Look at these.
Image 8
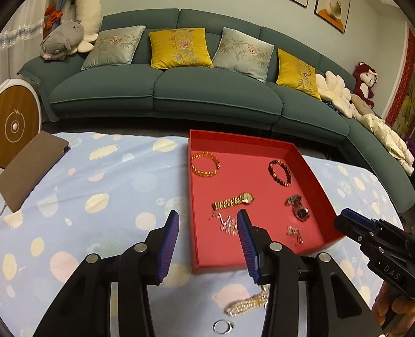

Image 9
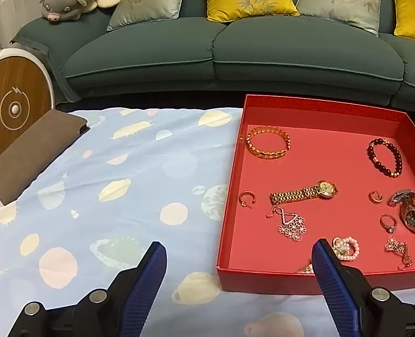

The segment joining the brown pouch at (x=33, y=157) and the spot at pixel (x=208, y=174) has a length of 304 mm.
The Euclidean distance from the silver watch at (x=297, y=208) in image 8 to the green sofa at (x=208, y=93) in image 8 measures 692 mm.
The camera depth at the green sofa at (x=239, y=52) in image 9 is 785 mm.
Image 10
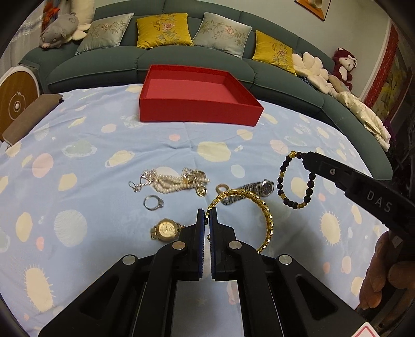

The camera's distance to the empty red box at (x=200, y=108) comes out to 271 mm.
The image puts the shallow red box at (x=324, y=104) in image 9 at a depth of 300 mm.
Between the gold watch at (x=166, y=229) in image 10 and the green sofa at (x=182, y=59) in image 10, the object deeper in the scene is the green sofa.
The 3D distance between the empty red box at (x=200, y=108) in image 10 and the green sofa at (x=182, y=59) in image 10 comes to 708 mm.
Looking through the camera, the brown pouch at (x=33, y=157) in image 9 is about 348 mm away.
